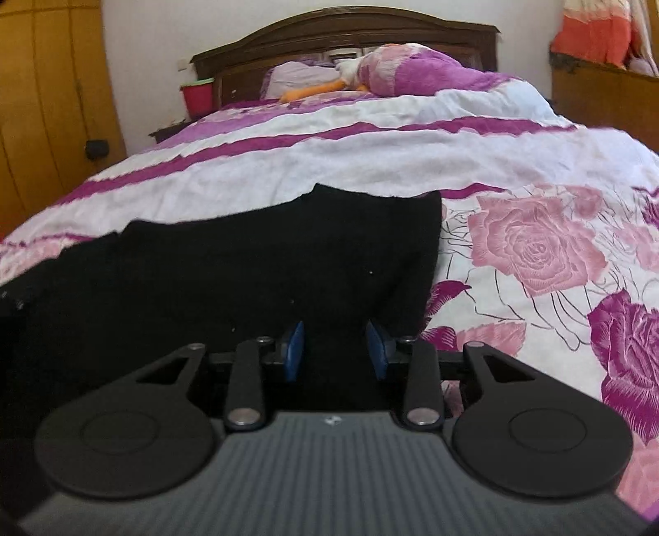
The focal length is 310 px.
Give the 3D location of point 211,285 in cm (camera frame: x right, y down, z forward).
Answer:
(-7.8, 1.9, 18.5)

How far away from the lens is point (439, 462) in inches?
1.66

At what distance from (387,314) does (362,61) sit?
4.098 ft

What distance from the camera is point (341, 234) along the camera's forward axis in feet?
0.696

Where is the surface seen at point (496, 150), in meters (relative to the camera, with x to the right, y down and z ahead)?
(0.195, -0.125, 0.316)

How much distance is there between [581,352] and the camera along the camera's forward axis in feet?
0.355

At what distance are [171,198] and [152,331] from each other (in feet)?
0.851

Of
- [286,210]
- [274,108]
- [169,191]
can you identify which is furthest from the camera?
[274,108]

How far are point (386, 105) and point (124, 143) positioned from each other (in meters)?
2.583

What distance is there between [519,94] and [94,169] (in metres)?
2.685

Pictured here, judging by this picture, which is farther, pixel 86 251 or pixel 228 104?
pixel 228 104

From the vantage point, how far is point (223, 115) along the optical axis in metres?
1.420

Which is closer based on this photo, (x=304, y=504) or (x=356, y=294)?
(x=304, y=504)

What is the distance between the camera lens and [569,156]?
302mm

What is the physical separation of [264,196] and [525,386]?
29.0cm

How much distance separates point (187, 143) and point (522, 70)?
2178mm

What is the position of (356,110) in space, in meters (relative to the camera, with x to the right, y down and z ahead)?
(0.051, -0.324, 0.635)

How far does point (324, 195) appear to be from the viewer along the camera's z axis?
0.861 ft

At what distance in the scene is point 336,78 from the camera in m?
1.493

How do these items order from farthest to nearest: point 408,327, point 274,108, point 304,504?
point 274,108, point 408,327, point 304,504

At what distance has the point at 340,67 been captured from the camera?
4.533 ft

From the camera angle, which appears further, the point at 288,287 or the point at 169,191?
the point at 169,191

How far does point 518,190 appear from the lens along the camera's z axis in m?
0.236
